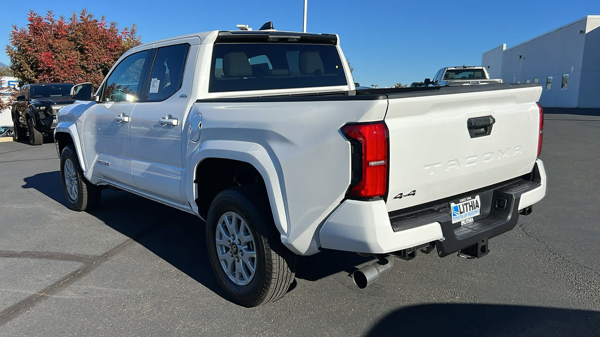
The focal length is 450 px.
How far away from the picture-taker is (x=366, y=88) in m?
5.21

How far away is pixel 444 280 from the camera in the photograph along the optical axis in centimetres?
369

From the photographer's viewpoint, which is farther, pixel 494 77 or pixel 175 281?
pixel 494 77

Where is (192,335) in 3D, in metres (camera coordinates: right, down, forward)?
(-0.71, 1.10, 2.97)

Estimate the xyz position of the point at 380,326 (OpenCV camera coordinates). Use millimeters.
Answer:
(536, 1056, 3014)

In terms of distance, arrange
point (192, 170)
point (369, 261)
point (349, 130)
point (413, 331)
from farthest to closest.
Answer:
point (369, 261), point (192, 170), point (413, 331), point (349, 130)

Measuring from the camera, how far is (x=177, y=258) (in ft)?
14.2

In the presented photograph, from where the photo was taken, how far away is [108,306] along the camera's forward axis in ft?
11.1

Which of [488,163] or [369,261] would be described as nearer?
[488,163]

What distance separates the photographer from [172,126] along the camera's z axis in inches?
149

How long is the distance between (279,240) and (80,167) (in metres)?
3.72

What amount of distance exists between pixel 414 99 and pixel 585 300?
2116 mm

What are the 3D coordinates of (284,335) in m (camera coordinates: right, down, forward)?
(-0.10, 1.09, 2.95)

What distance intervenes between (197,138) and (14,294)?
194cm

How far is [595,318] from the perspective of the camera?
3029 millimetres

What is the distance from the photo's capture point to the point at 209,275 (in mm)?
3924

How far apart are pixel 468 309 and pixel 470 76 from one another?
14.7 meters

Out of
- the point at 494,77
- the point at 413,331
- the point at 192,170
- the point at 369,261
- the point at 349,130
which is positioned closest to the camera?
the point at 349,130

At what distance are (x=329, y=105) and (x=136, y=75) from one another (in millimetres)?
2894

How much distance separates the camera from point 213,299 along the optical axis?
11.4ft

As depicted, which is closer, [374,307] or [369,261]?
[374,307]

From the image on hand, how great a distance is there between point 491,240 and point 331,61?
8.06 ft

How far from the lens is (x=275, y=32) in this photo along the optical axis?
4277 mm
